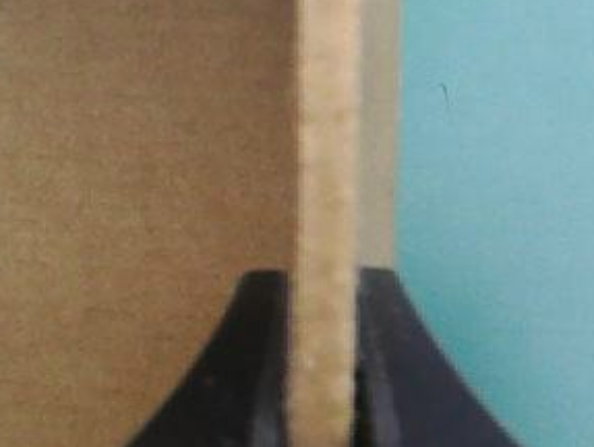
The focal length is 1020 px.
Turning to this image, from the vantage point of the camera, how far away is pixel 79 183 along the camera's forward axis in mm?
168

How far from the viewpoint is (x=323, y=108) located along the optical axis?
8.0 centimetres

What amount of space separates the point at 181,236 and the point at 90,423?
3.6 centimetres

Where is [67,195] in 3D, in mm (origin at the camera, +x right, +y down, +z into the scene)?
(-37, -5, 168)

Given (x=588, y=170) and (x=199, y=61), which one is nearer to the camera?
(x=199, y=61)

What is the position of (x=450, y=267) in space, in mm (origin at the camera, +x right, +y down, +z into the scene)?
(63, 18, 430)

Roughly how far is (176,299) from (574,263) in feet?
0.922

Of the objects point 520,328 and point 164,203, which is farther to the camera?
point 520,328

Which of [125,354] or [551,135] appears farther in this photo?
[551,135]

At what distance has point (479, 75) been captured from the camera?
1.454 feet

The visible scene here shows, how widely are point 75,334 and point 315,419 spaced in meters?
0.093

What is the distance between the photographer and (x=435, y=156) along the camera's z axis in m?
0.441

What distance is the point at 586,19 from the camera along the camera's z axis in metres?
0.435

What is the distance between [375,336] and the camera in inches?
4.03

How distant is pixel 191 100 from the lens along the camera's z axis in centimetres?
16.3

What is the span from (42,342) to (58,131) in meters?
0.036

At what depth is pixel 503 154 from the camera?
43.4 centimetres

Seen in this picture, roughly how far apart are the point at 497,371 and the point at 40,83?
0.293 metres

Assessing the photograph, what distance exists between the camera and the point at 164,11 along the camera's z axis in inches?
6.28

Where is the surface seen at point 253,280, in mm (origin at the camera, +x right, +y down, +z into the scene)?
(-5, 6, 115)
